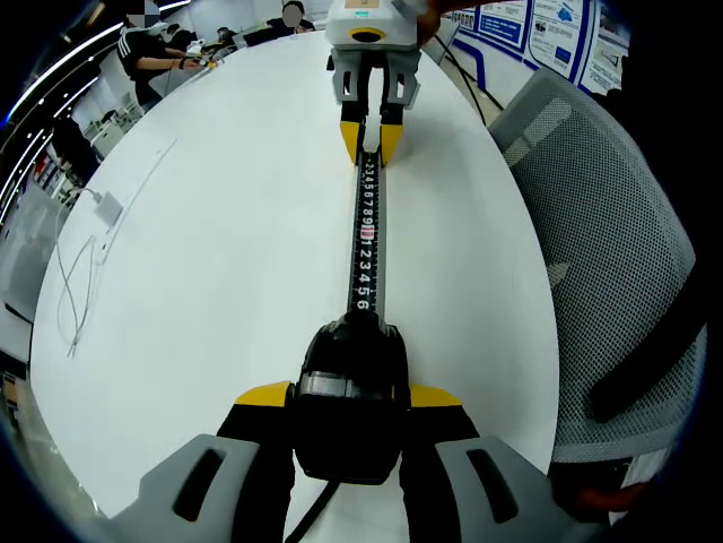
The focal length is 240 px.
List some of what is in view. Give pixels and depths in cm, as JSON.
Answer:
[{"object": "chunky black case", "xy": [349, 391], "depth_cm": 7.2}]

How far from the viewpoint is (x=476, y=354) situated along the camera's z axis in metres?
0.161

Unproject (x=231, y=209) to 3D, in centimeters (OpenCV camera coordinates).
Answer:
(-13.7, -7.2, 22.9)

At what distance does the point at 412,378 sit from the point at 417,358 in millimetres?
16

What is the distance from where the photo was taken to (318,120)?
11.61 inches

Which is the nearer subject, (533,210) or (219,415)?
(219,415)

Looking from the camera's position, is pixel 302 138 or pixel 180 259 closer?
pixel 180 259

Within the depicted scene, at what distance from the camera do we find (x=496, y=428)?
136 millimetres

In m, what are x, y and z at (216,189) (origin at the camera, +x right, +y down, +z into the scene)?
(-0.175, -0.107, 0.247)

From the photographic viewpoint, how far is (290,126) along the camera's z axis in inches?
11.57

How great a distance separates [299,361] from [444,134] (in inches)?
12.64

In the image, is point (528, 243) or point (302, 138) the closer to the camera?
point (528, 243)

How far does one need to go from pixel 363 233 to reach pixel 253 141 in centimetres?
23.7

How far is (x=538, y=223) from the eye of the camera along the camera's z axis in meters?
0.224

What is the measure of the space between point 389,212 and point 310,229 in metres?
0.075

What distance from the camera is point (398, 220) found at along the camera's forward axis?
21.2 cm

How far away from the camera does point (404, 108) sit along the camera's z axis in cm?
19.1

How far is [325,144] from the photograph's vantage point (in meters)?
0.266
